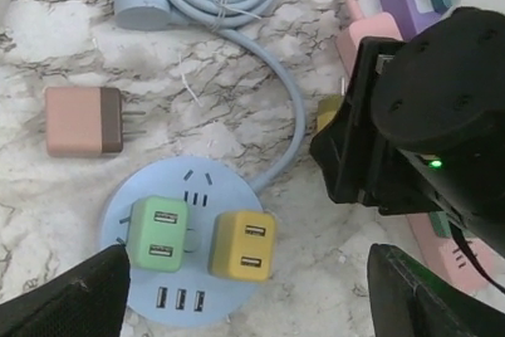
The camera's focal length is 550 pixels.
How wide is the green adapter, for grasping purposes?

About 3.1 centimetres.

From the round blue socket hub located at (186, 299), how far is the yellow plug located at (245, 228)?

About 6.6 centimetres.

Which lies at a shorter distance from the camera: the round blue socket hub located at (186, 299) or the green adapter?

The green adapter.

